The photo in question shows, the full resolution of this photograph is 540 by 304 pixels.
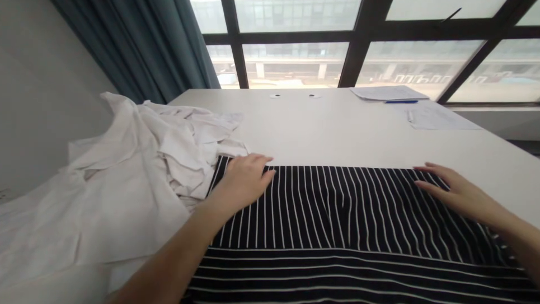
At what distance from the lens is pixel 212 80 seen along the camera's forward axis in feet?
3.945

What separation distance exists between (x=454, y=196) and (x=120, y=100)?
775 millimetres

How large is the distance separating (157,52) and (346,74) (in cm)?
122.6

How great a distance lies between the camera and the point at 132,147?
0.448 meters

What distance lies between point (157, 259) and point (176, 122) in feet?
1.337

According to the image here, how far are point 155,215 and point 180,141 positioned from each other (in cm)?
19.9

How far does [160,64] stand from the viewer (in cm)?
110.0

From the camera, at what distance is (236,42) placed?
1.140 metres

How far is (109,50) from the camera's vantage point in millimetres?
1012

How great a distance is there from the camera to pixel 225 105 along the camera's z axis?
0.823m

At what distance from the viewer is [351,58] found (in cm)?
114.5

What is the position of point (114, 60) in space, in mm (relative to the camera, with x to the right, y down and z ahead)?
(-902, -706, 1039)

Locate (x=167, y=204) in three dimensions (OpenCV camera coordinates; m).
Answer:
(-0.181, 0.124, 0.319)

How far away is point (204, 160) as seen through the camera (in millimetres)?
394

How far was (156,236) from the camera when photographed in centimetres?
29.0

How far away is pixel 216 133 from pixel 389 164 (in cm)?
47.0

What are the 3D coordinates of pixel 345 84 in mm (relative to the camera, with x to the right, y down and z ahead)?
(573, -676, 1293)
